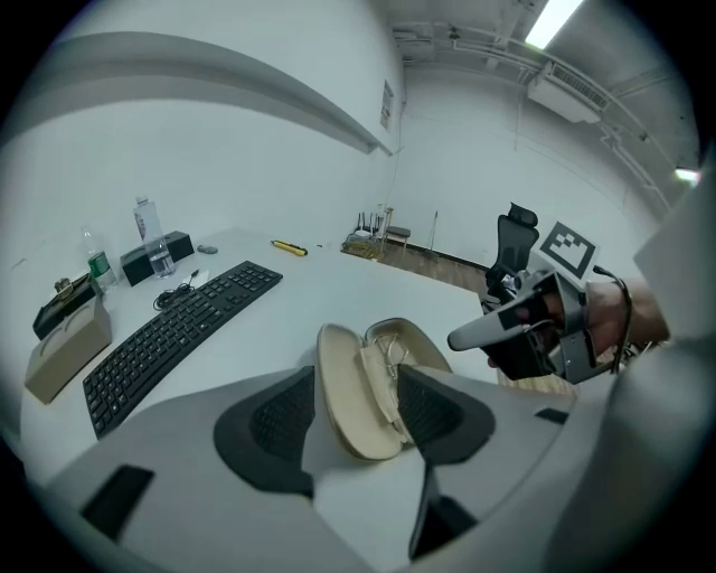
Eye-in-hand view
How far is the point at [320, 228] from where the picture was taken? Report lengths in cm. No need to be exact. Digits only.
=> 140
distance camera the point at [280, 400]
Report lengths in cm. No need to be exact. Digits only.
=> 6
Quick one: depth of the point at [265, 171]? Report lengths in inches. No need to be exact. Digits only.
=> 28
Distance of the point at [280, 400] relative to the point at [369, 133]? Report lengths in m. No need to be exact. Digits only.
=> 1.96
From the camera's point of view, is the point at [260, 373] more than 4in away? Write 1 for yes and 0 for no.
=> 1
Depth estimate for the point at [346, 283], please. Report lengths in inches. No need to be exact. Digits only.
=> 15
